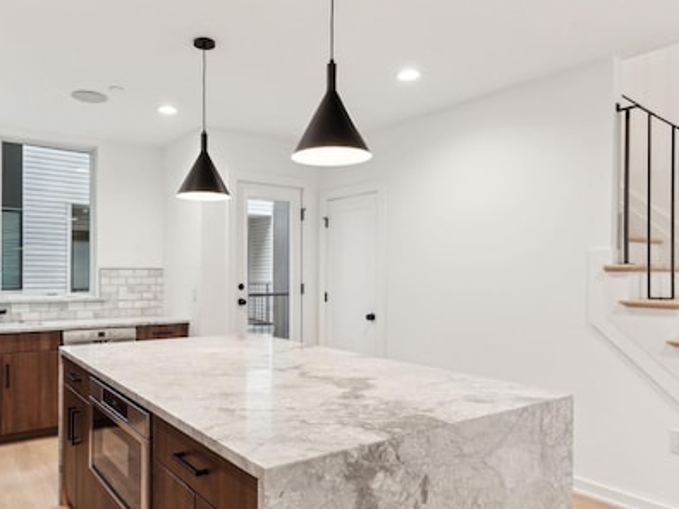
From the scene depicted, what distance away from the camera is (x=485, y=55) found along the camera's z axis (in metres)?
3.42

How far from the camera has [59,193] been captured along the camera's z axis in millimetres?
4917

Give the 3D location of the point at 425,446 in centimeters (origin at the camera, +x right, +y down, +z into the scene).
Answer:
(22, 50, 144)

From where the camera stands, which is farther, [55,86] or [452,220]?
[452,220]

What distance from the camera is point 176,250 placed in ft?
16.9

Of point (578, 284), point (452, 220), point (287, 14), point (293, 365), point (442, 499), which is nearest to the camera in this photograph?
point (442, 499)

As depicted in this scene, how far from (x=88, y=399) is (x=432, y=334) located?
9.22 ft

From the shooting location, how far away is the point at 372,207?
200 inches

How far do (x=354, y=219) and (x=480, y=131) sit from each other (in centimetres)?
148

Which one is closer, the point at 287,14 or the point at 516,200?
the point at 287,14

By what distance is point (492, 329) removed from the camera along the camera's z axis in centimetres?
403

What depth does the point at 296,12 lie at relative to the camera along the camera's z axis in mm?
2794

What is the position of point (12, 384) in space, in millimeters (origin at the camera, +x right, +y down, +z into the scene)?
(-2481, 984, 3863)

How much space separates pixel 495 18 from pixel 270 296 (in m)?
3.14

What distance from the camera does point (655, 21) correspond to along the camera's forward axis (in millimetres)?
3061

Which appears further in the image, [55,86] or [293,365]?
[55,86]

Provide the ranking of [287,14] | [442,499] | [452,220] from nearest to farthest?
[442,499] → [287,14] → [452,220]

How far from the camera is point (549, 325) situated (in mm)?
3708

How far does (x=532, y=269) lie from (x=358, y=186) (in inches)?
74.4

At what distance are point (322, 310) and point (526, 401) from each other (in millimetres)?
3799

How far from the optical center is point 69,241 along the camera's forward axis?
496cm

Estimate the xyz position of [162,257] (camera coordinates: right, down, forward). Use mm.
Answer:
(-1800, 30, 5401)

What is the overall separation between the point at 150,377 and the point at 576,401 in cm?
273
